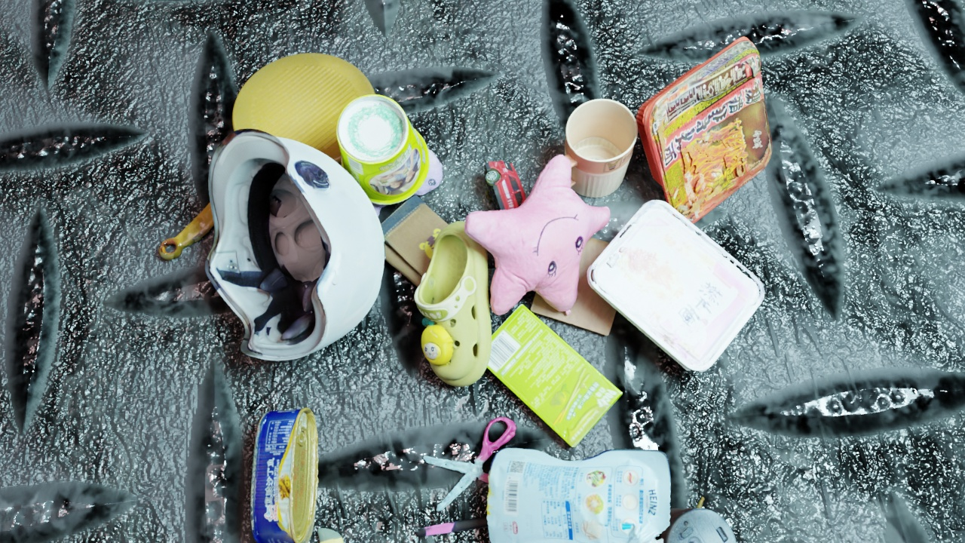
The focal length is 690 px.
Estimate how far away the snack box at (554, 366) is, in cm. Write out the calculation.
Endpoints: (497, 328), (598, 420)
Real size ≈ 15.9 cm
Size in pixels = √((598 − 497)² + (420 − 328)²) = 137 px
Depth = focal length × real size / size in pixels = 690 × 15.9 / 137 = 80.1 cm
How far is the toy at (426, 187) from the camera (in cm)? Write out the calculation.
Endpoints: (378, 214), (437, 157)
Real size ≈ 10.6 cm
Size in pixels = √((437 − 378)² + (214 − 157)²) = 82 px
Depth = focal length × real size / size in pixels = 690 × 10.6 / 82 = 89.2 cm
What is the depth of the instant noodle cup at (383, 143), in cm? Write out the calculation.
Endpoints: (349, 103), (413, 195)
Real size ≈ 13.2 cm
Size in pixels = √((413 − 349)² + (195 − 103)²) = 112 px
Depth = focal length × real size / size in pixels = 690 × 13.2 / 112 = 81.3 cm
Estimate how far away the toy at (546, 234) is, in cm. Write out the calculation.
Endpoints: (559, 154), (559, 311)
Real size ≈ 18.1 cm
Size in pixels = 311 − 154 = 157 px
Depth = focal length × real size / size in pixels = 690 × 18.1 / 157 = 79.5 cm
